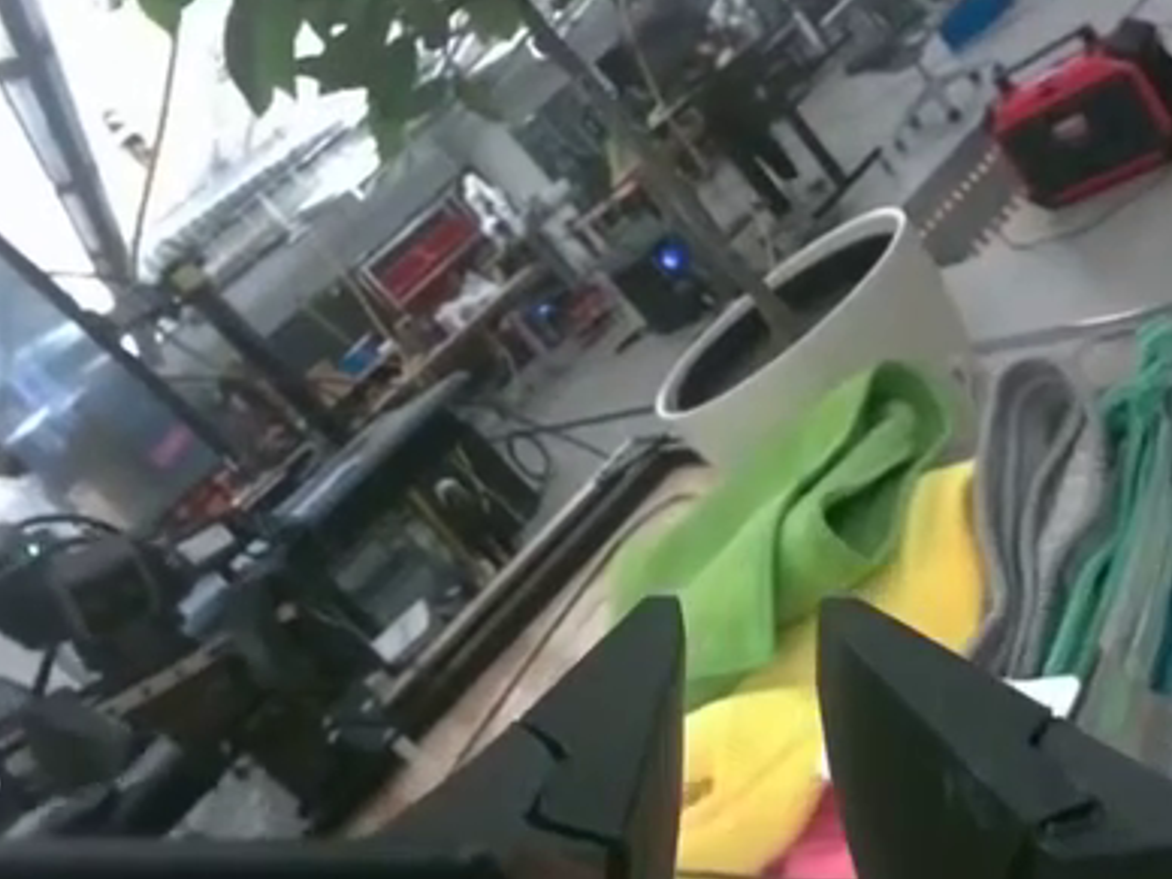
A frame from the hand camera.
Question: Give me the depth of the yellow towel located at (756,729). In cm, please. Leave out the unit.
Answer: 25.2

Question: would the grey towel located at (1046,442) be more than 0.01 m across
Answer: Yes

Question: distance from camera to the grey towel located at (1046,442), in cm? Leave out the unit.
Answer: 24.4

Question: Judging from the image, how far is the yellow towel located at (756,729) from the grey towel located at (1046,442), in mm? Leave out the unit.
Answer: 103

